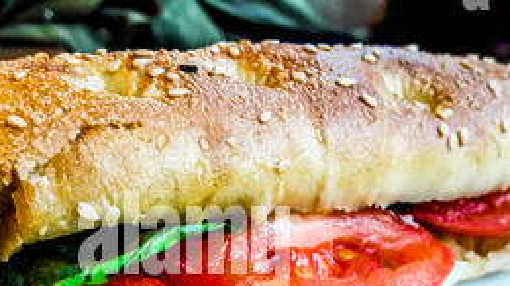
Operator: How far off is the red tomato slice @ (320, 273) from whoever took this picture?
Robot: 11.9 inches
Operator: How far apart are the red tomato slice @ (320, 273) and the point at (444, 187) in real space, point to point?
Robot: 2.0 inches
Operator: What's the distance to the sesame seed bread roll @ (163, 142) from the camera position?
Robot: 11.2 inches
Operator: Could you check if the point at (318, 210) is closer to the camera than 21 inches?
Robot: Yes
Operator: What's the camera's distance to the point at (444, 187)?
Robot: 12.8 inches
Operator: What's the range from the camera to the point at (265, 267)?
Robot: 11.6 inches
Operator: Find the distance between the point at (30, 183) and the camera.
Robot: 10.7 inches
Operator: Can you measure the sesame seed bread roll @ (163, 142) to the point at (30, 183)?
Robot: 1.4 inches
